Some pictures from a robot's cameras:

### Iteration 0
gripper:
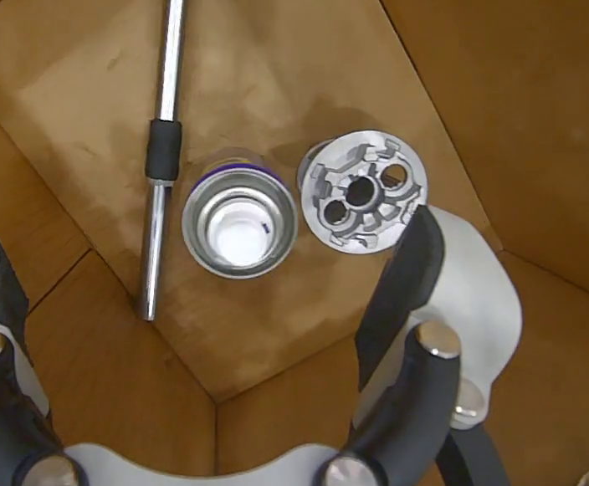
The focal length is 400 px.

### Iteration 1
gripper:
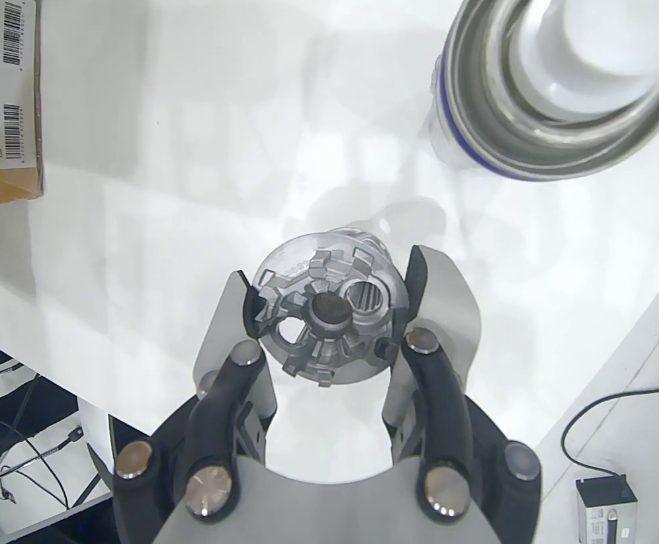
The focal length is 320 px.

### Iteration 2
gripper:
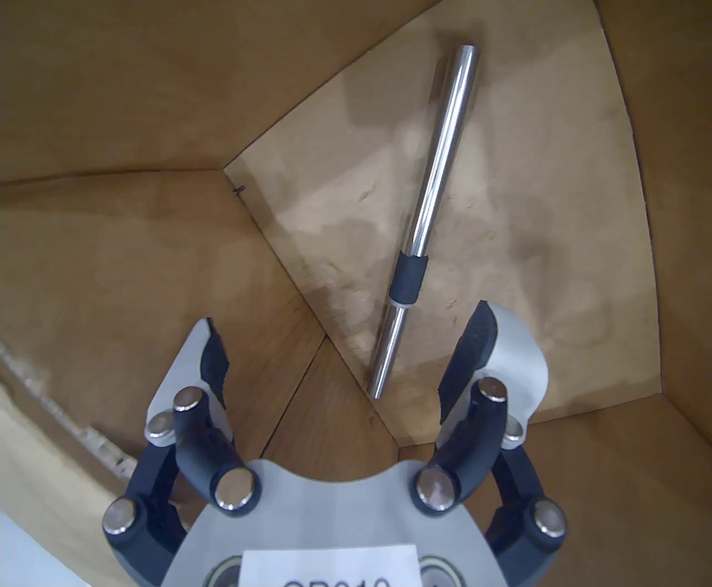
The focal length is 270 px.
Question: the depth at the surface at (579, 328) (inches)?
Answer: 7.2

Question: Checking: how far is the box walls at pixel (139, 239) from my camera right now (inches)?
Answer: 4.9

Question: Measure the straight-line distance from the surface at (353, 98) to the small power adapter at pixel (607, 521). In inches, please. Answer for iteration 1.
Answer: 43.4

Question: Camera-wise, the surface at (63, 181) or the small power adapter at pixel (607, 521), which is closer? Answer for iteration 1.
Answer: surface at (63, 181)

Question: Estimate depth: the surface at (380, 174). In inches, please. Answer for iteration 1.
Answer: 6.1

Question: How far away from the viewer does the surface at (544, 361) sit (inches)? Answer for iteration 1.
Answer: 6.4

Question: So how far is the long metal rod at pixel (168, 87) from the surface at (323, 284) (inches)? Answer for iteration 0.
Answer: 6.2

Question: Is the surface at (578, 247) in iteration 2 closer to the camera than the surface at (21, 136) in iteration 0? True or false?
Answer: true

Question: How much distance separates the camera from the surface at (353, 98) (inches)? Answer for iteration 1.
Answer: 5.8

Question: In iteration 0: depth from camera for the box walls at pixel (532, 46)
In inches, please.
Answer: 5.8

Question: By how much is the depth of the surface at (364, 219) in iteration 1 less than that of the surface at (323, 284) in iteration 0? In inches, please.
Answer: 4.4

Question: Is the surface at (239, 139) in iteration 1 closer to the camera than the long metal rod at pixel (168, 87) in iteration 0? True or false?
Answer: true

